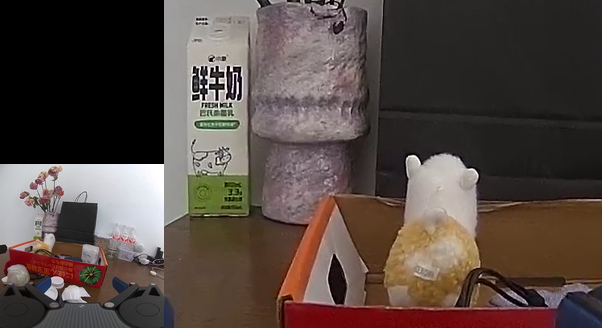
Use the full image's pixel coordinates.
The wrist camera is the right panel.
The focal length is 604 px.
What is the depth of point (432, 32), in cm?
61.7
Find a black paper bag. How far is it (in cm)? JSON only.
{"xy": [500, 66], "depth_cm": 60.9}
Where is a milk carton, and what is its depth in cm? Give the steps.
Pixel: (218, 114)
Edges: (186, 116), (249, 116)
Size in the image = 249 - 186 = 63 px
Real size ~ 7.3 cm
Depth = focal length * real size / size in the image = 604 * 7.3 / 63 = 70.0 cm
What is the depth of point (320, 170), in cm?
65.1
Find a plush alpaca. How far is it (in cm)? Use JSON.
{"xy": [435, 247], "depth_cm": 32.5}
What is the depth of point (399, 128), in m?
0.626
